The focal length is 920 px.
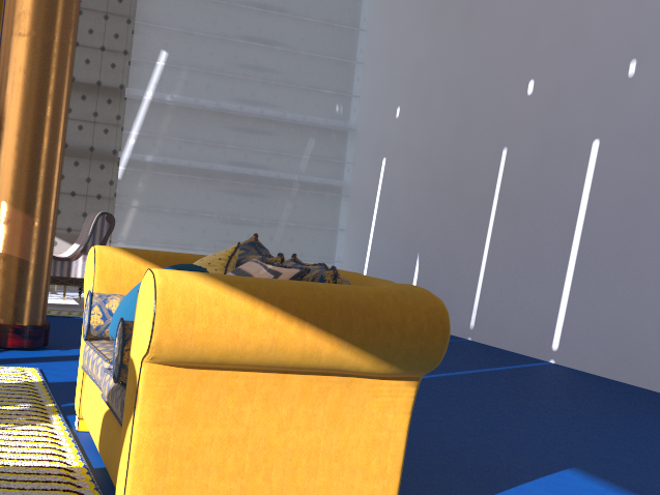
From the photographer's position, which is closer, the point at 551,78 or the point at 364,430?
the point at 364,430

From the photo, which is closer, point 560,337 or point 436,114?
point 560,337

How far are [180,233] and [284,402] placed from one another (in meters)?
10.1

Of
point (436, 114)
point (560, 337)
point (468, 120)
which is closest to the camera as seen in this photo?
point (560, 337)

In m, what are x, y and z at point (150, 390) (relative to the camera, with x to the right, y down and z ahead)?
(-0.55, 0.44, 2.80)

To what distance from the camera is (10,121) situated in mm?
6094

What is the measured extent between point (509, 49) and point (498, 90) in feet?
1.52

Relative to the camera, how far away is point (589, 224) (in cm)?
859

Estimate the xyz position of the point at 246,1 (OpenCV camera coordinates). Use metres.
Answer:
(-1.20, -3.50, 12.99)

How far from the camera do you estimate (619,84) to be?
8.37 meters

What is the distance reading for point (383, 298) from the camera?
2.97 meters

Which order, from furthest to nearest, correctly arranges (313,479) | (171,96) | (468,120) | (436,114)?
(171,96) > (436,114) > (468,120) > (313,479)

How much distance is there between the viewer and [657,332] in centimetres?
766

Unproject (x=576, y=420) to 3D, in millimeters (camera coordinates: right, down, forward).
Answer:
(1541, 1084, 5800)

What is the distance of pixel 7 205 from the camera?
6098mm

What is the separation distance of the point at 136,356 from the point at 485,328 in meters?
7.60

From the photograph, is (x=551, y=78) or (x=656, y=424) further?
(x=551, y=78)

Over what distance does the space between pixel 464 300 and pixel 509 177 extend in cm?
153

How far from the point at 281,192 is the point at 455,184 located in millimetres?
3279

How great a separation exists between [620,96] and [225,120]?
20.4 ft

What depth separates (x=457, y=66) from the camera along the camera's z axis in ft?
36.5

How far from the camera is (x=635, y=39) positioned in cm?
822

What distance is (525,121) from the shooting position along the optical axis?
9.69 metres
